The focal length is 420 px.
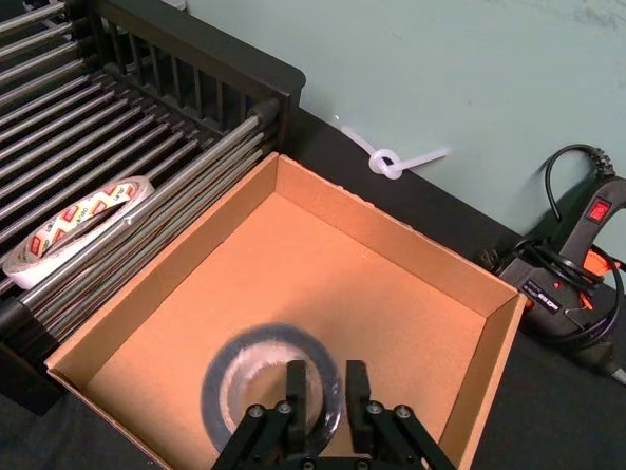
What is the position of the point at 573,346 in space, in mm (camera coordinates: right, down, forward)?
(169, 73, 266)

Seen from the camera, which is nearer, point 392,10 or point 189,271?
point 189,271

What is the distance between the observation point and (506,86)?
28.7cm

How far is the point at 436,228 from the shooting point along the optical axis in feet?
1.12

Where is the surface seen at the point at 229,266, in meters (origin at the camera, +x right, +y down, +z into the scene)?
(-0.059, 0.022, 0.292)

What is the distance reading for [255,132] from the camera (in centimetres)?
28.2

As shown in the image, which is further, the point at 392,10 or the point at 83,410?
the point at 392,10

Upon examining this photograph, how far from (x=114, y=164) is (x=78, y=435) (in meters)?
0.20

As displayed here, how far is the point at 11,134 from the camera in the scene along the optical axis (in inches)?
12.82

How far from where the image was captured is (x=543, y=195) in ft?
1.04

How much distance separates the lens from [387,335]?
0.28 meters

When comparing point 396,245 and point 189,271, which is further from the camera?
point 396,245

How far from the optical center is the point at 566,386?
27.4cm

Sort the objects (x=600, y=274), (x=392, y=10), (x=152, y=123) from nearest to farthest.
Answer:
(x=600, y=274) < (x=392, y=10) < (x=152, y=123)

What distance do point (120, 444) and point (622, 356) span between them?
335mm

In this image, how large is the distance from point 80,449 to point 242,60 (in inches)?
10.21

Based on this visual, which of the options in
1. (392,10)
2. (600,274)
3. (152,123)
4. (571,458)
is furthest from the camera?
(152,123)

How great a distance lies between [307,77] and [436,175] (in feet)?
0.49

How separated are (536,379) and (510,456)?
5.8 centimetres

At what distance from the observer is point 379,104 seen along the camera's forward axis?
0.36 metres

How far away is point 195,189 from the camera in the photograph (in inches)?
9.87

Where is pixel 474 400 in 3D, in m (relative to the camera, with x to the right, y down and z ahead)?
(0.091, 0.094, 0.231)

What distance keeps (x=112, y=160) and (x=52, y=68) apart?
109 mm
